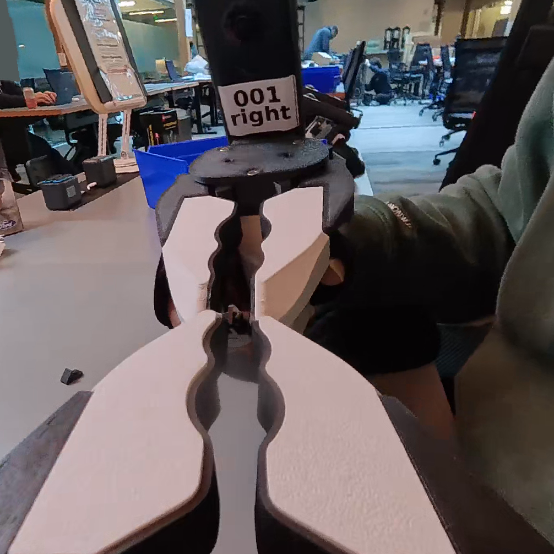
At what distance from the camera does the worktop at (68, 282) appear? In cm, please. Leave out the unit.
51.2
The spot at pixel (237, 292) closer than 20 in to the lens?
yes
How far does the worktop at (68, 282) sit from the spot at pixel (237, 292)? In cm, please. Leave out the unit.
36.0
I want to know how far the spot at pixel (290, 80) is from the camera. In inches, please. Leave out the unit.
9.5
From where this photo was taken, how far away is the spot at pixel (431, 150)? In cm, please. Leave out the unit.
448.9
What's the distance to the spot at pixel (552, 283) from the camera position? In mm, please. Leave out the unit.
228
